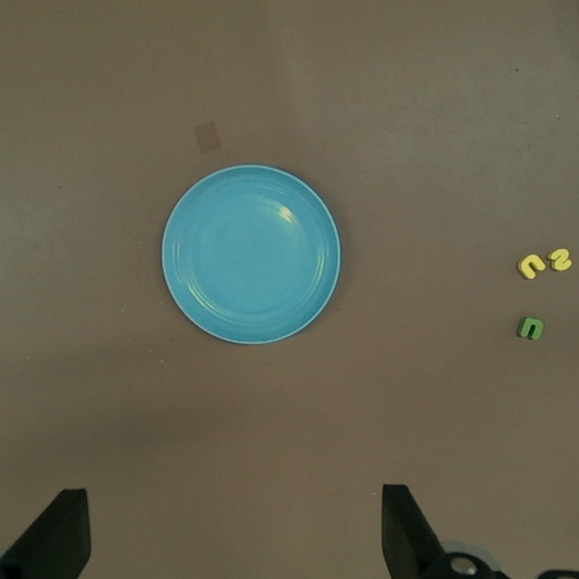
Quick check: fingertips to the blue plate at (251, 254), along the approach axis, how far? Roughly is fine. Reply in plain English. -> It's 41 centimeters.
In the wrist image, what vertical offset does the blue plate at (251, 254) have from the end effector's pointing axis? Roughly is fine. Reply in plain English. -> Offset is 9 centimeters up.
